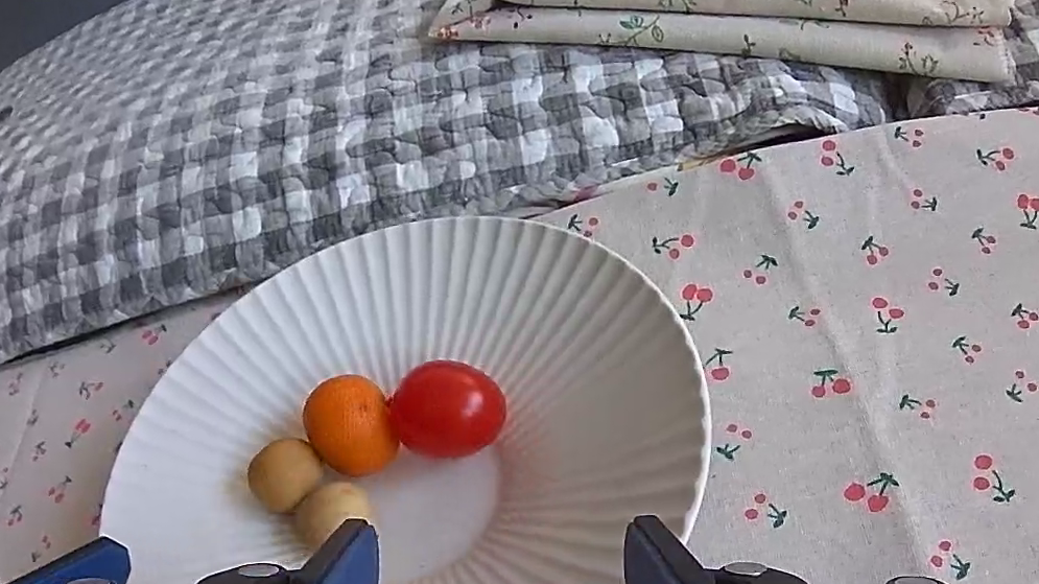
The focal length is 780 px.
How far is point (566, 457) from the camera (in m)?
0.254
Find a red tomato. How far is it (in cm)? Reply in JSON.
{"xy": [448, 407], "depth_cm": 26.3}
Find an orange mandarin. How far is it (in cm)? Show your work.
Location: (351, 423)
Opposite edges: (332, 379), (365, 476)
Apparent size = √((365 − 332)² + (476 − 379)²) = 102 px
Actual size ≈ 3.6 cm
Depth = focal length × actual size / apparent size = 780 × 3.6 / 102 = 27.5 cm
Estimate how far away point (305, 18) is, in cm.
49.9
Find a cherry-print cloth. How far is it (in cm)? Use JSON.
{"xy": [1024, 379], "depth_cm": 23.3}
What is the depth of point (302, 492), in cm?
26.3
